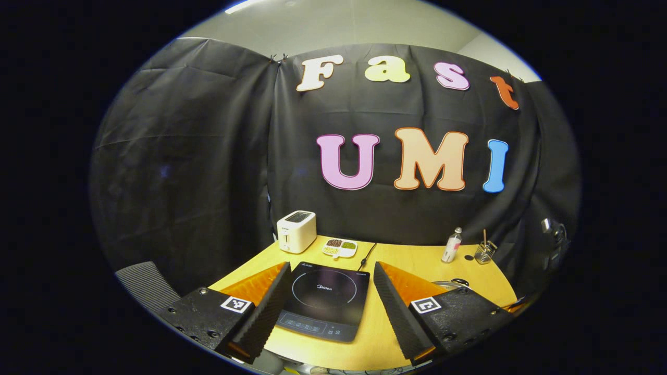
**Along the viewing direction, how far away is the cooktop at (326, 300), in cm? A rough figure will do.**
About 38 cm.

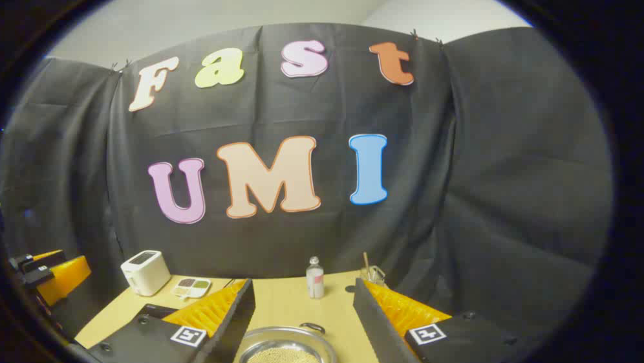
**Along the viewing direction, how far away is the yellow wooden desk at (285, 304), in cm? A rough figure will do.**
About 61 cm.

